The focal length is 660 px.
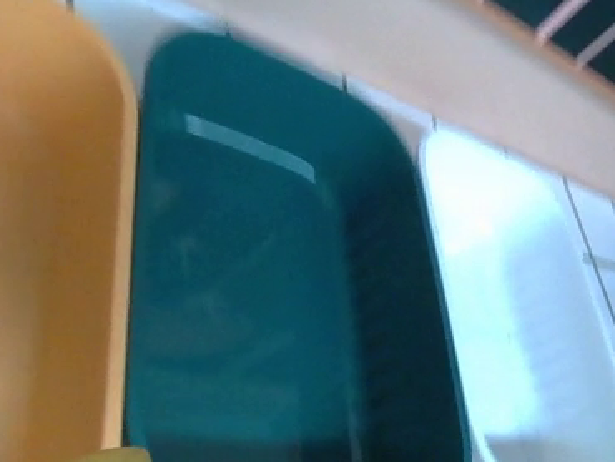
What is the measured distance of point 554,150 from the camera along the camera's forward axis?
621 mm

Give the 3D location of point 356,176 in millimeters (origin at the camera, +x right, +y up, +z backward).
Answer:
(31, 33, -403)

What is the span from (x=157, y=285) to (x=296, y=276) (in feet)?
0.278

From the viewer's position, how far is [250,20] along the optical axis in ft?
1.451

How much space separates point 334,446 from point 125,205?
0.164 meters

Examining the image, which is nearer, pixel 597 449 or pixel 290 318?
pixel 290 318

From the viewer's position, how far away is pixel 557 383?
1.451 feet

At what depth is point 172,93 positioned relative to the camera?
0.350m

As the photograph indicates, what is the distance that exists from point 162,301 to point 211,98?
0.116 metres

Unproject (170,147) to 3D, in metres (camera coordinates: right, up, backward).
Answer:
(-0.071, 0.044, -0.360)

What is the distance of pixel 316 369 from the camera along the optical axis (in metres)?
0.349

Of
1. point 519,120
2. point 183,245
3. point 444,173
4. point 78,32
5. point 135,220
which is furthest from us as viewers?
point 519,120

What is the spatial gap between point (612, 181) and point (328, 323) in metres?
0.470

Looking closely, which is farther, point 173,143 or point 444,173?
point 444,173

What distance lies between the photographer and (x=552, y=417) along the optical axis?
0.437m

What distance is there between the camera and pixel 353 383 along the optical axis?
1.167ft

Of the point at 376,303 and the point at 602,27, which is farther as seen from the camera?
the point at 602,27

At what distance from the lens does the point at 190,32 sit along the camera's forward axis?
0.320m

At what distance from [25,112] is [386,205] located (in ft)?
0.629

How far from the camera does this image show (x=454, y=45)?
0.483 metres

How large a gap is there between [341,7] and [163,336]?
10.00 inches

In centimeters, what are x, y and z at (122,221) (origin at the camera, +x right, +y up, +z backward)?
(-6.6, 0.3, -24.7)

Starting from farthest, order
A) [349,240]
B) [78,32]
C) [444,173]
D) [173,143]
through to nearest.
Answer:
[444,173] > [349,240] > [173,143] > [78,32]
